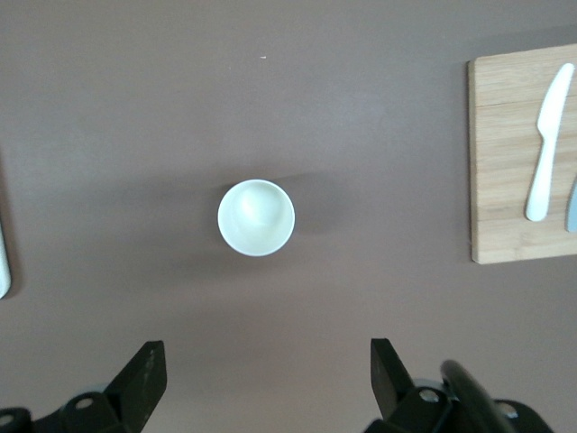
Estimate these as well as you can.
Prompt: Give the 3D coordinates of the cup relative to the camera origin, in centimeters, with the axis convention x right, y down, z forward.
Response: (-2.8, -1.6, 36.3)

